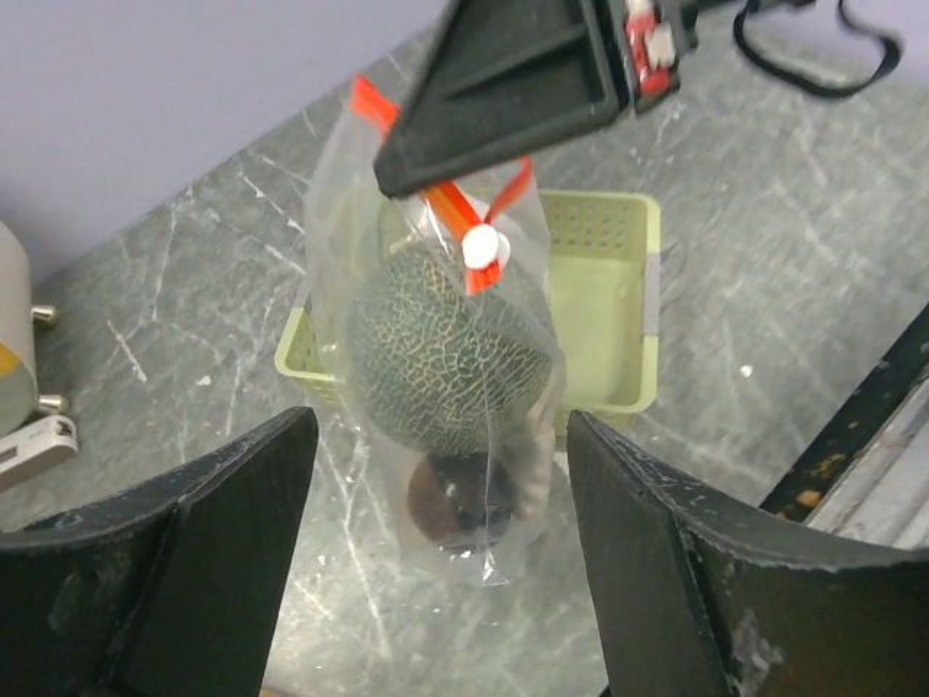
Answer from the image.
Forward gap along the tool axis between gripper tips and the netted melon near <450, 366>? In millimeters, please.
About 64 millimeters.
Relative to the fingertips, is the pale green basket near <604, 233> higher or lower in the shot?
Higher.
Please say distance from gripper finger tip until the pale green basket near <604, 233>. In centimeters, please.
About 42.5 centimeters.
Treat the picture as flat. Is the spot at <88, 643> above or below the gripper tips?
Below.
